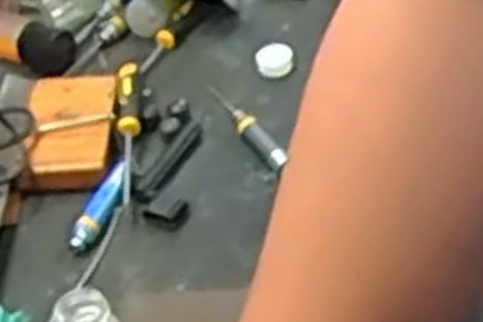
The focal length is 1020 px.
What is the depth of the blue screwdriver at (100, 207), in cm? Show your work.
Edges: (124, 163), (72, 251)
True span across the line of sight ≈ 7.8 cm
Span in the image = √((124 - 72)² + (251 - 163)²) = 102 px
Distance from the camera = focal length × true span / span in the image = 1020 × 7.8 / 102 = 78.0 cm
